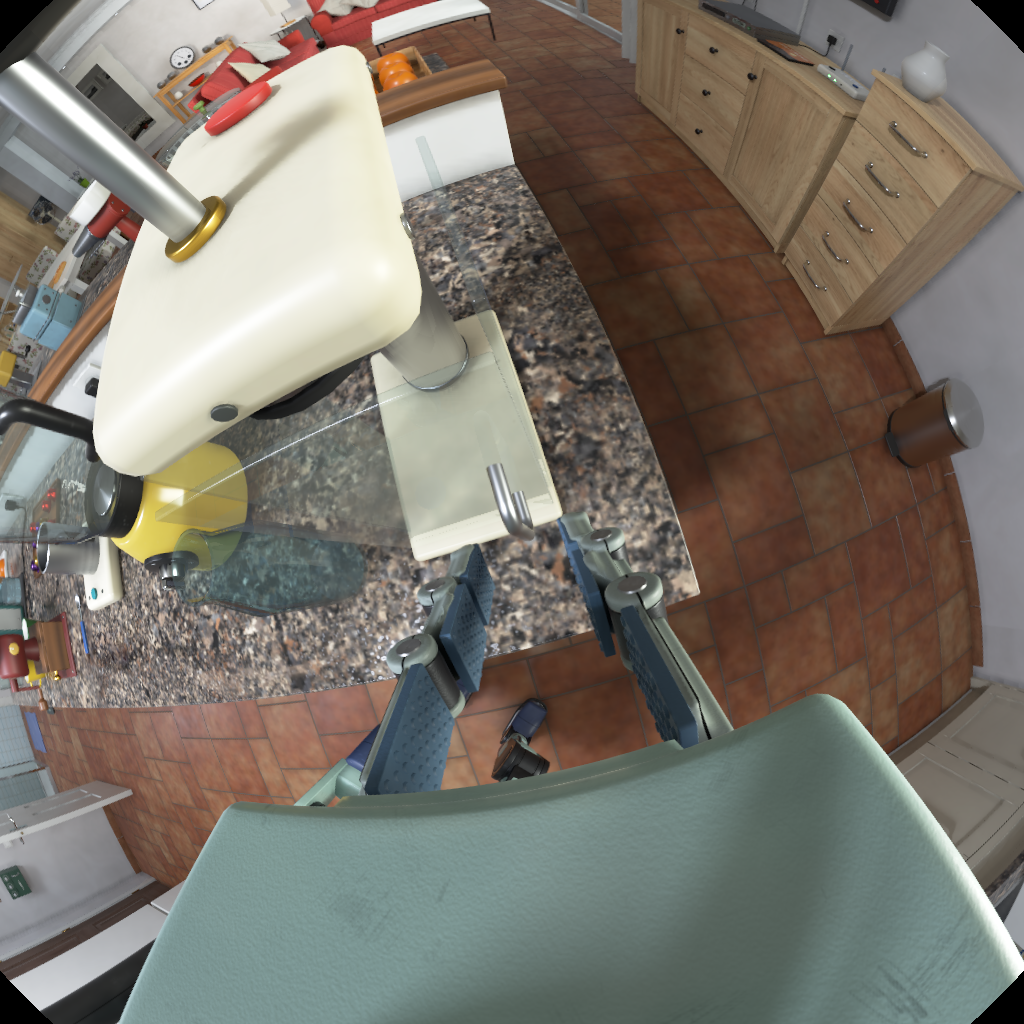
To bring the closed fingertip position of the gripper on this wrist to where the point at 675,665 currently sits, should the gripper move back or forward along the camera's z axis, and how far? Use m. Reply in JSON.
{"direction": "back", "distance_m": 0.093}

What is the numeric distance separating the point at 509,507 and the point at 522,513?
7.9cm

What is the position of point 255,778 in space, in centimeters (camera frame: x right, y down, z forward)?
(-117.5, 122.0, 136.5)

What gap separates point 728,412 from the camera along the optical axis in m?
1.249

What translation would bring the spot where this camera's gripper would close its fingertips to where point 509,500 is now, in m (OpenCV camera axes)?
(-0.007, -0.031, 0.023)

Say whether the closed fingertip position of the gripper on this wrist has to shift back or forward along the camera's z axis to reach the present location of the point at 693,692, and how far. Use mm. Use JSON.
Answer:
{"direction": "back", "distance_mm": 102}

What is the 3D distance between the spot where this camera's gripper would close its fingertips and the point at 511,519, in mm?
32

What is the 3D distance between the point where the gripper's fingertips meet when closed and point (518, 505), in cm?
10.6

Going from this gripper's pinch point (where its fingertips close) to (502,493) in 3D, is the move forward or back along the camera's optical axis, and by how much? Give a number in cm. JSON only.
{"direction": "forward", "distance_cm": 2.2}

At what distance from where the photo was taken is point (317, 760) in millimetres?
1330

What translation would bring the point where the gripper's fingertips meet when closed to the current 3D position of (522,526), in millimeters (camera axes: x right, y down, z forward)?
(-1, -18, 32)

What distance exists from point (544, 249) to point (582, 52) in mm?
3291

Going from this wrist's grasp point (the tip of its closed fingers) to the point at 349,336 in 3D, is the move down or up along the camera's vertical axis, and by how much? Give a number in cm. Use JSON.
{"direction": "up", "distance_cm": 6.5}

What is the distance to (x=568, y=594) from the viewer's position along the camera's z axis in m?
0.380

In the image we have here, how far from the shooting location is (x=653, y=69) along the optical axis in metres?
1.152

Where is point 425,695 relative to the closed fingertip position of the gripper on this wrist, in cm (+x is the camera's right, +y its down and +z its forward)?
(-2.9, 2.4, -6.7)

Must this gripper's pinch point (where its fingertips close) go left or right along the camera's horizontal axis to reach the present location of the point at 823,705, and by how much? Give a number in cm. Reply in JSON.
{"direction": "right", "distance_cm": 3.0}

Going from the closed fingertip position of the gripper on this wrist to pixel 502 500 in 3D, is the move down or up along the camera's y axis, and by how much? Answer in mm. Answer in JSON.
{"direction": "up", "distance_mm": 31}

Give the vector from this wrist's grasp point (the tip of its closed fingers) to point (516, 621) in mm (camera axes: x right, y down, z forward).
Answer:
(-2, 79, 216)

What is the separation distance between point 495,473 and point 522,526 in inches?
1.15
